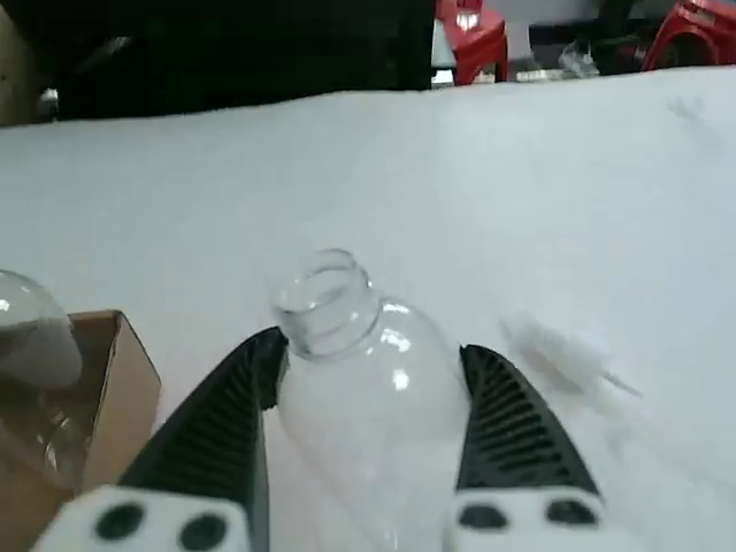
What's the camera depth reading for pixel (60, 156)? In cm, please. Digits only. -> 39.4
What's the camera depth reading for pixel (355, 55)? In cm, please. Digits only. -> 52.3
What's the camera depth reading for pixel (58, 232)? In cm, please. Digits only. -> 34.0
